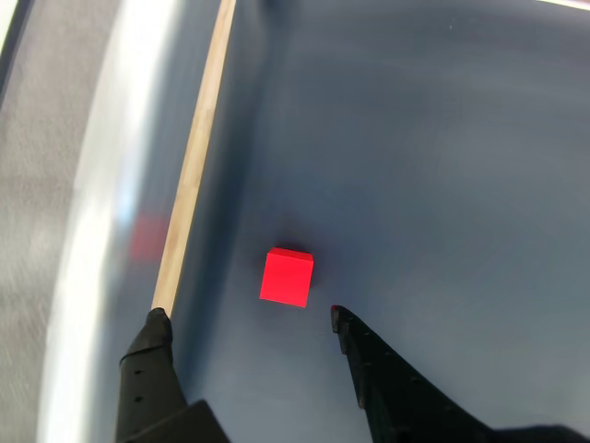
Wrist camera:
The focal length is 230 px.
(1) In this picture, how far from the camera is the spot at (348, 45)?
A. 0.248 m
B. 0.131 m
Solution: B
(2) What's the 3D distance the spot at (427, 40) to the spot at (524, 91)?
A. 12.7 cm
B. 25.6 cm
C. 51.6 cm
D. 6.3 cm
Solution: D
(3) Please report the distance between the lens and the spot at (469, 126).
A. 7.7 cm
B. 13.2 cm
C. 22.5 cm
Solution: B
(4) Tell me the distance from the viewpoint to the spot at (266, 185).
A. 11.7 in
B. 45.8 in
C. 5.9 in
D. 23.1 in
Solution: C
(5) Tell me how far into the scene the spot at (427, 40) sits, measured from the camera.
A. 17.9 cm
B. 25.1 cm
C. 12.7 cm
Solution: C
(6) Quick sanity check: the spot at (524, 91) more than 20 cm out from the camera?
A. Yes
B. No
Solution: B
